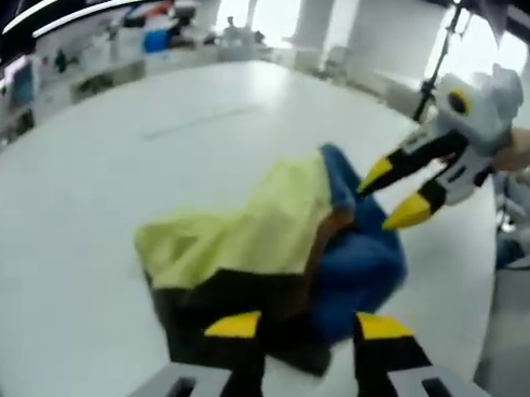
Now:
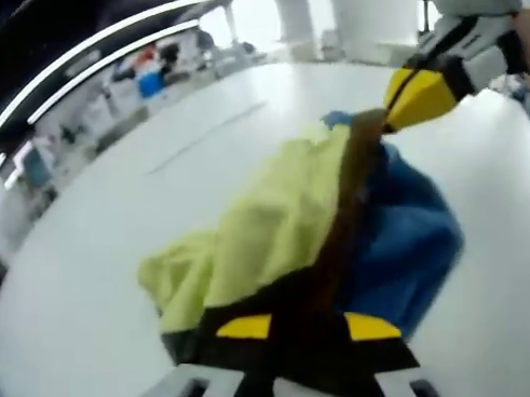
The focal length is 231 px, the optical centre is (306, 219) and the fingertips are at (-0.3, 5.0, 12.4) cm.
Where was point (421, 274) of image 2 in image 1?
[368, 289]
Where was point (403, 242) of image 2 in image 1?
[361, 263]
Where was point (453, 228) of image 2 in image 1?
[400, 261]
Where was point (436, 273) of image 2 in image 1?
[380, 291]
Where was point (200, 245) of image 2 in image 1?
[206, 227]
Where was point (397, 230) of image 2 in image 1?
[356, 253]
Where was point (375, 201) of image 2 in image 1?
[345, 227]
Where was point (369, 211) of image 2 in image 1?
[339, 235]
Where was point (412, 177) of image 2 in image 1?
[378, 216]
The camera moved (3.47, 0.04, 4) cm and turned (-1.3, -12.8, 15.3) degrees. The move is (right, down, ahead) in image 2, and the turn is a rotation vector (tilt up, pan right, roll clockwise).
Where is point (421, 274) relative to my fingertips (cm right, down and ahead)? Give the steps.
Same point in image 1: (368, 289)
Lens distortion: too large to triangulate
Depth by eye ≈ 13.5 cm
Right of the camera ≈ 7.6 cm
Down from the camera ≈ 3.6 cm
Offset = (right, down, depth) - fingertips = (7.6, 3.6, 13.5) - (-0.3, 5.0, 12.4) = (7.9, -1.4, 1.1) cm
Between the fingers? no
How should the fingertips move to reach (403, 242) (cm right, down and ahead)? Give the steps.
Same point in image 1: (361, 263)
Lens distortion: too large to triangulate
Depth by eye ≈ 13.7 cm
Right of the camera ≈ 6.1 cm
Down from the camera ≈ 1.5 cm
Offset = (right, down, depth) - fingertips = (6.1, 1.5, 13.7) - (-0.3, 5.0, 12.4) = (6.4, -3.5, 1.3) cm
Between the fingers? no
